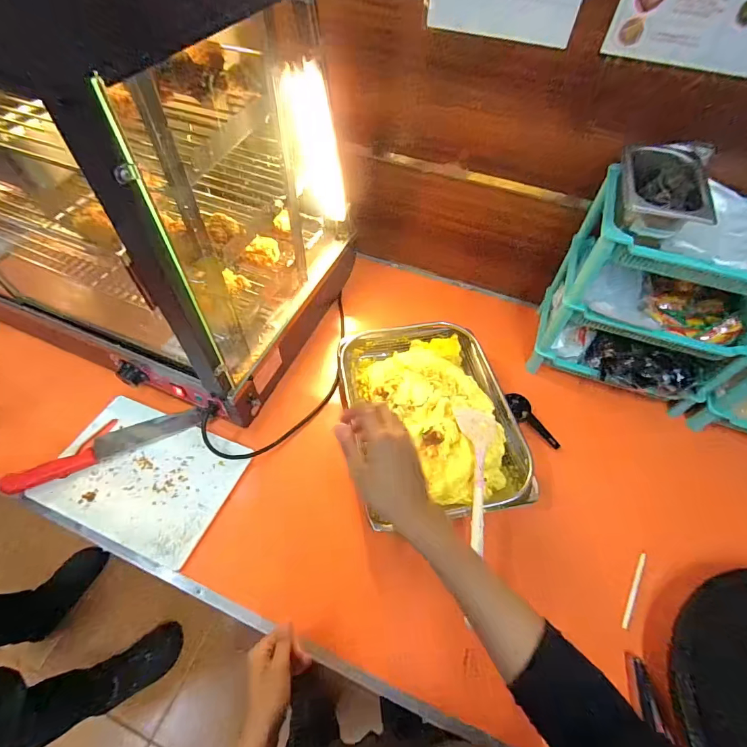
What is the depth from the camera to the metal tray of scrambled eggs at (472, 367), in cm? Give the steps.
Edges: (339, 347), (538, 489)
Real span across the line of sight ~ 43.5 cm
Span in the image = sqrt((538 - 339)**2 + (489 - 347)**2) = 244 px
Focal length ~ 400 px
Distance from the camera = focal length * real span / span in the image = 400 * 43.5 / 244 = 71.3 cm
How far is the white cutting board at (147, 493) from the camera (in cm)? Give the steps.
Edges: (74, 440), (208, 527)
Real span across the line of sight ~ 26.8 cm
Span in the image = sqrt((208 - 74)**2 + (527 - 440)**2) = 160 px
Distance from the camera = focal length * real span / span in the image = 400 * 26.8 / 160 = 67.0 cm
